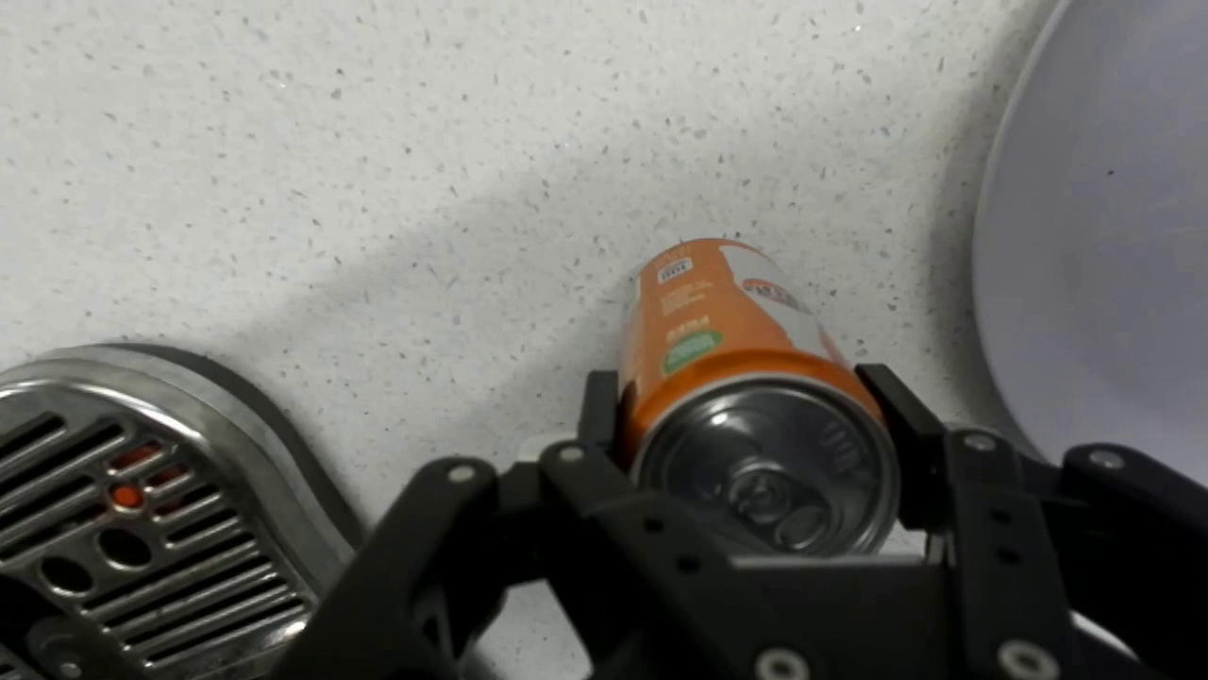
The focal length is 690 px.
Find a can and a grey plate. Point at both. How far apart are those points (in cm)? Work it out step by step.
Can: at (752, 426), depth ≈ 13.7 cm
Grey plate: at (1092, 234), depth ≈ 21.8 cm
Gap in the image plane ≈ 13.4 cm
Depth gap = 21.8 − 13.7 = 8.1 cm
Total distance = √(gap in the image plane² + depth gap²) = √(13.4² + 8.1²) = 15.7 cm
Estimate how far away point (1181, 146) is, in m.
0.206
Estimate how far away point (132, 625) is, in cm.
26.5
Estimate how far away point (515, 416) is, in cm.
26.6
